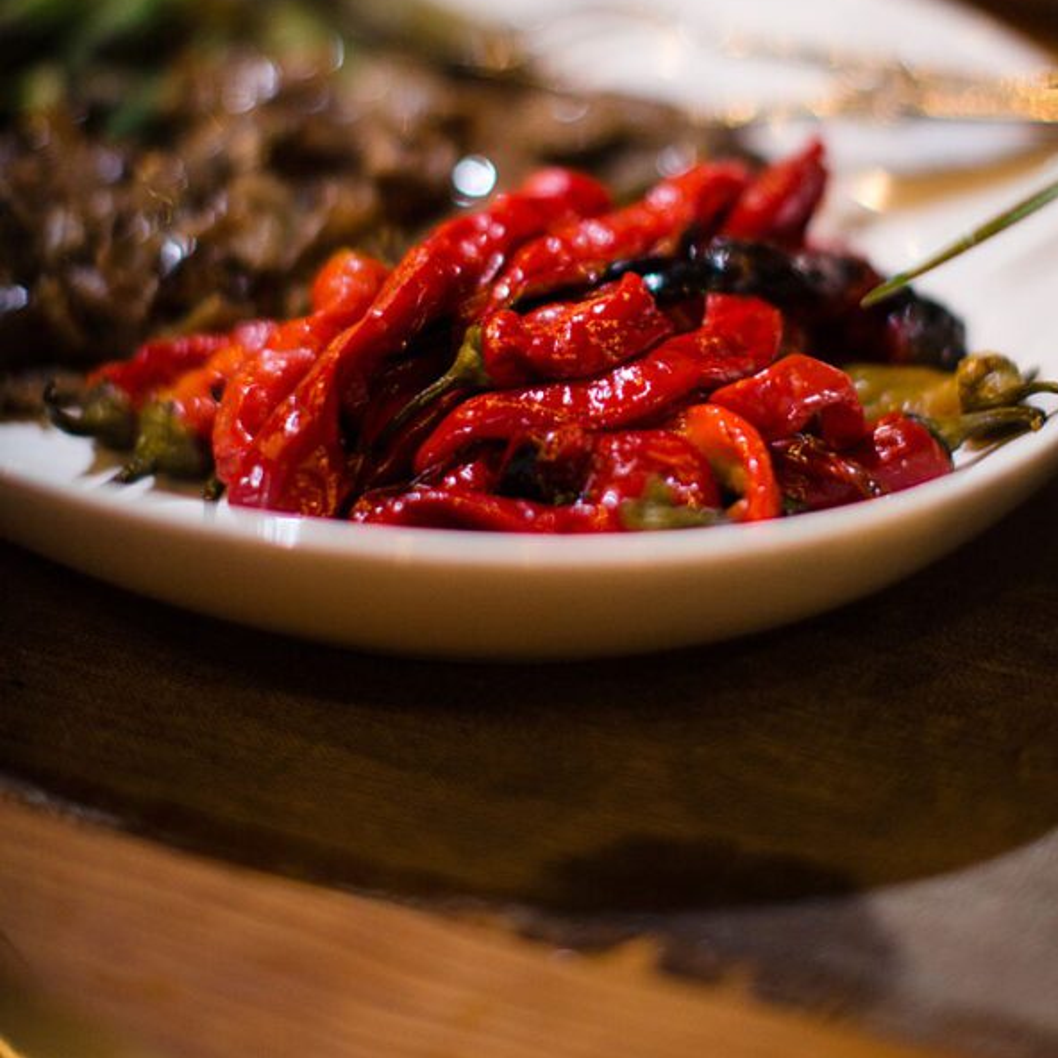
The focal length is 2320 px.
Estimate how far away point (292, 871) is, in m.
0.359
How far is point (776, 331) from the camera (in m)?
0.413
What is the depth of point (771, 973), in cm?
34.3
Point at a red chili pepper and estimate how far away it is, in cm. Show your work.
Position in the image: (386, 326)
Edge pixels: (240, 503), (556, 170)
Size in the image = √((556 − 240)² + (503 − 170)²) = 459 px
Physical size ≈ 8.0 cm
Distance from the camera = focal length × physical size / size in the image = 2320 × 8.0 / 459 = 40.4 cm
